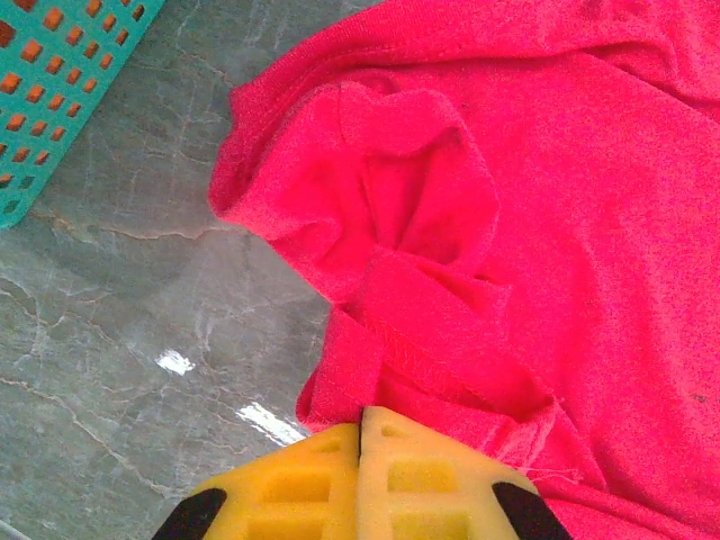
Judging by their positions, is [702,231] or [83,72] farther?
[702,231]

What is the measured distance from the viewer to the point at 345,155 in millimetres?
168

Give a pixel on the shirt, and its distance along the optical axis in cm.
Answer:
[540,225], 18.0 cm

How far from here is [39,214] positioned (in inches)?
7.15

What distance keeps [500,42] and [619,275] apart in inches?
4.12

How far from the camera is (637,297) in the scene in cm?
18.1

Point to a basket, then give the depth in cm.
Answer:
[56, 79], 13.8 cm

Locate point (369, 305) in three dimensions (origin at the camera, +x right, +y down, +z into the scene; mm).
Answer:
(4, 9, 114)

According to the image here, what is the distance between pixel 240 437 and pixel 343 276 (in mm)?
83

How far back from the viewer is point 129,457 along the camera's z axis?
18.8cm

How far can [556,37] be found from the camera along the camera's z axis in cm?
17.1

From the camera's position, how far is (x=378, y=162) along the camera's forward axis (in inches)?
6.72

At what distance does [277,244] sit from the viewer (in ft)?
0.57

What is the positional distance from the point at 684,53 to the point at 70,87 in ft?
0.76

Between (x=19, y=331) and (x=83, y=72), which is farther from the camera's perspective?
(x=19, y=331)

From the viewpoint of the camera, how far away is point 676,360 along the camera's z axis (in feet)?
0.59

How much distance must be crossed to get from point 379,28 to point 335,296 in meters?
0.10

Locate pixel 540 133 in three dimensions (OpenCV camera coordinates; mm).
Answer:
(75, -56, 178)
